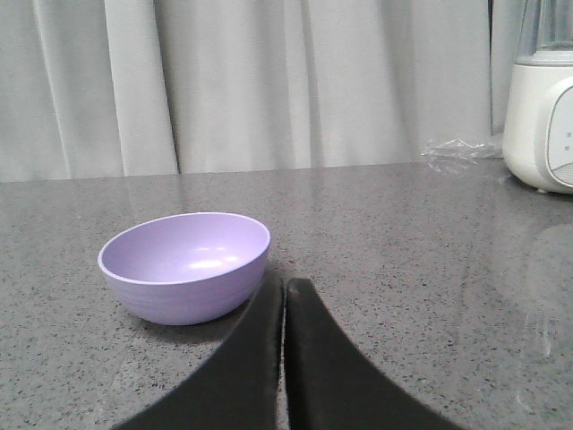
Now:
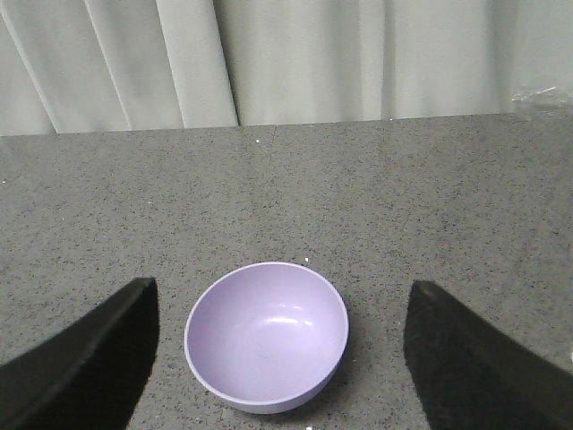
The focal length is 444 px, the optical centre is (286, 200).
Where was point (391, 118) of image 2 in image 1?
[320, 166]
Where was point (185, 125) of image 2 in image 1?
[126, 174]
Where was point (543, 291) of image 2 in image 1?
[457, 249]
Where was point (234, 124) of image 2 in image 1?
[174, 172]
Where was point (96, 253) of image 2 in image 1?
[13, 249]
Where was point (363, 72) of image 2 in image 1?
[293, 126]
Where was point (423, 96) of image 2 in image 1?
[346, 149]
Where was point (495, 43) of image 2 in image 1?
[400, 102]
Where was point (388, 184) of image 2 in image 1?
[316, 200]
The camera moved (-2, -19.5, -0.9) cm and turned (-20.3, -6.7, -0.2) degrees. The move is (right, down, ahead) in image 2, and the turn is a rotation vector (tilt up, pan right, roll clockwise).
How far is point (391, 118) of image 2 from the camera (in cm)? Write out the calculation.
In image 1: (320, 166)
Lens distortion: small
Corrected for the turn = (320, 166) rotated by (20.3, 6.7, 0.2) degrees = (380, -6)
Parallax in y = -6 - 118 = -124 px
Pixels from centre = -6 - 200 = -206 px
Depth = (focal length * move down - pixels from centre * move ahead) / parallax = (444 * (-19.5) - (-206) * (-0.9)) / (-124) = (-8658 - 185.4) / (-124) = -8843.4 / (-124) = 71.3 cm
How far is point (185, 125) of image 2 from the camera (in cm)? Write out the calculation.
In image 1: (126, 174)
Lens distortion: small
Corrected for the turn = (126, 174) rotated by (20.3, 6.7, 0.2) degrees = (172, 9)
Parallax in y = 9 - 125 = -116 px
Pixels from centre = 9 - 200 = -191 px
Depth = (focal length * move down - pixels from centre * move ahead) / parallax = (444 * (-19.5) - (-191) * (-0.9)) / (-116) = (-8658 - 171.9) / (-116) = -8829.9 / (-116) = 76.1 cm
